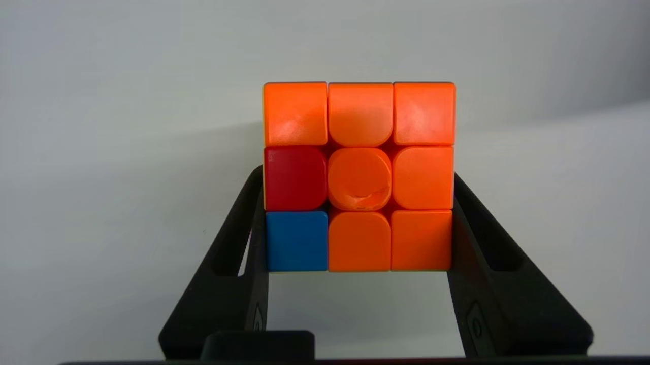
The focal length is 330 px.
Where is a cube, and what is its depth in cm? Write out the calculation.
Position in the image: (296, 228)
Endpoints: (296, 211), (297, 270)
Size in pixels = √((297 − 296)² + (270 − 211)²) = 59 px
Physical size ≈ 1.9 cm
Distance = focal length × physical size ÷ size in pixels = 330 × 1.9 ÷ 59 = 10.6 cm
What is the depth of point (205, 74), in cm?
16.8
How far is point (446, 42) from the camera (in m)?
0.17
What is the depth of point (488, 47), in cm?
17.0
